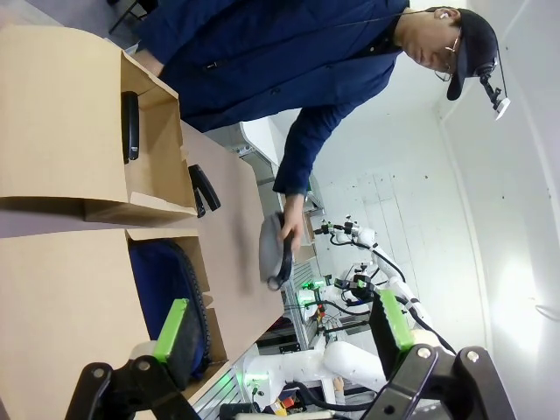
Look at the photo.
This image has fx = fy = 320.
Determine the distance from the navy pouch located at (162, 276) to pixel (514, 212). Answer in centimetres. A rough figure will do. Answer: Somewhere around 301 cm.
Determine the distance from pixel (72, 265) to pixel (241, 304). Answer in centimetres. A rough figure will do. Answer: Somewhere around 60 cm.
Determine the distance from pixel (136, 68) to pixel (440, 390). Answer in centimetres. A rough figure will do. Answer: Somewhere around 54 cm.
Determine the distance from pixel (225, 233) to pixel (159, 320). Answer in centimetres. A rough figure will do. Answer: Somewhere around 42 cm.
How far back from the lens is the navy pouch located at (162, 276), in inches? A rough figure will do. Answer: Looks like 17 in.
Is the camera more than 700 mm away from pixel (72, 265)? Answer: No.
